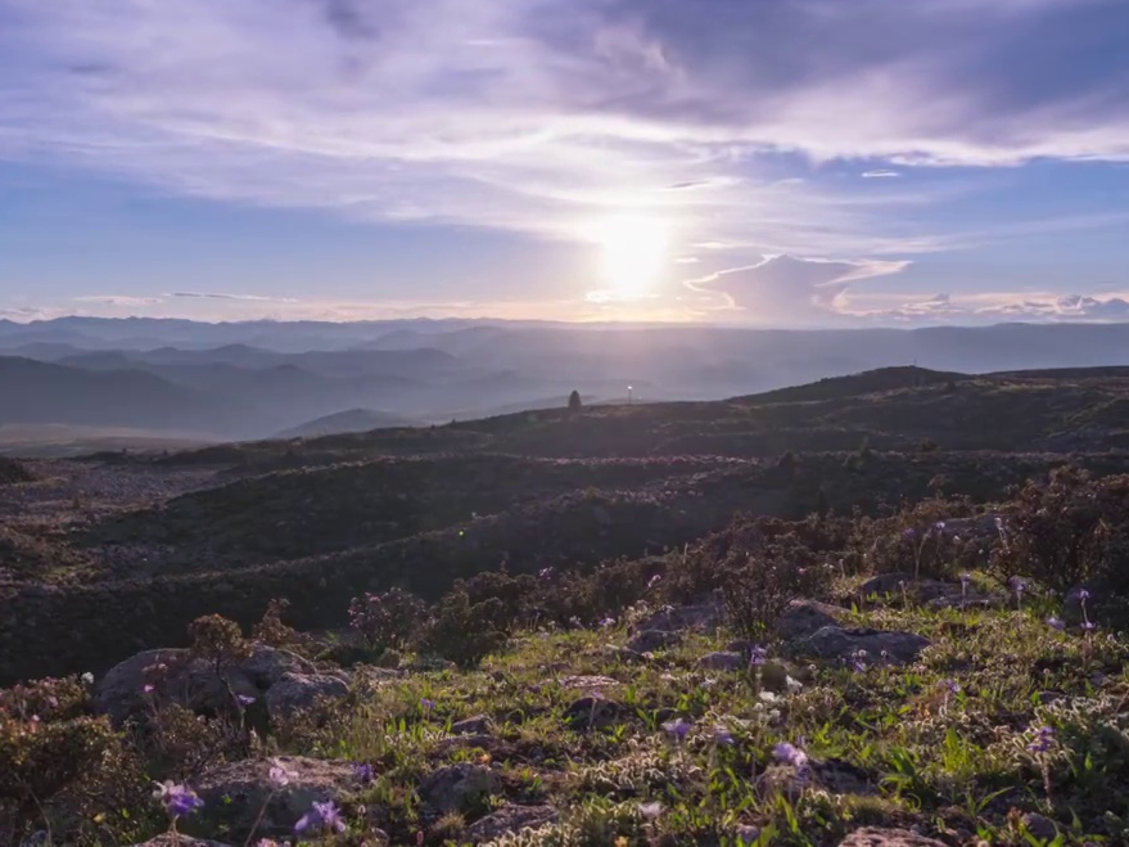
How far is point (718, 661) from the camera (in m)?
6.52
